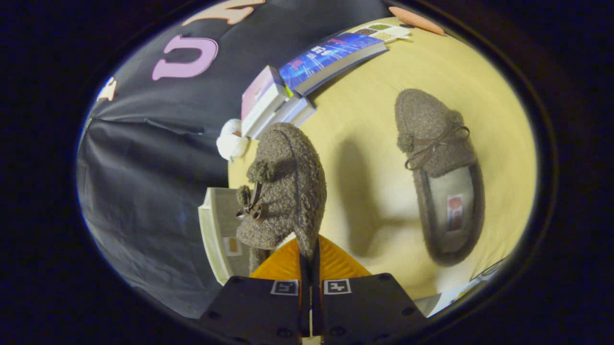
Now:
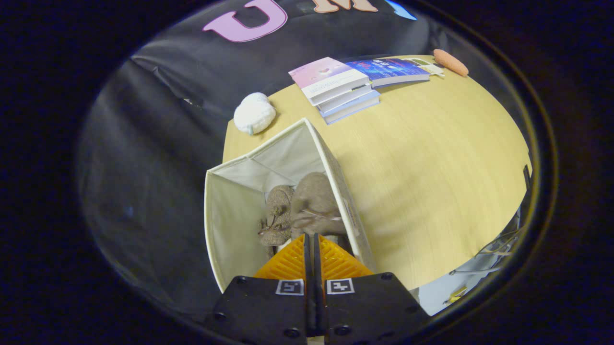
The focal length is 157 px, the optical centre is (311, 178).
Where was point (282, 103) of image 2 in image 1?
hidden
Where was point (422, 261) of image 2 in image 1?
hidden
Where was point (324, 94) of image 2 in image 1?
[256, 124]
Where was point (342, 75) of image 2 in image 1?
[266, 96]
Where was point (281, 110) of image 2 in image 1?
hidden
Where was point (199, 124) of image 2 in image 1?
[206, 149]
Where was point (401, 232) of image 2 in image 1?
hidden
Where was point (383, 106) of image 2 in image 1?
[319, 113]
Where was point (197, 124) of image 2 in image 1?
[205, 149]
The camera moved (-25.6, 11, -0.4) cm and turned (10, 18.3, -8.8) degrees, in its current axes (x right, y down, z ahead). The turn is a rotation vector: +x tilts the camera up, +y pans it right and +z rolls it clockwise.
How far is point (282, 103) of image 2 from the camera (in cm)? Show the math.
Same point in image 1: hidden, so can't triangulate
Depth by eye ≈ 50.3 cm
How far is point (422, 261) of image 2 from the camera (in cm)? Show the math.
Same point in image 1: hidden, so can't triangulate
Depth by eye ≈ 20.6 cm
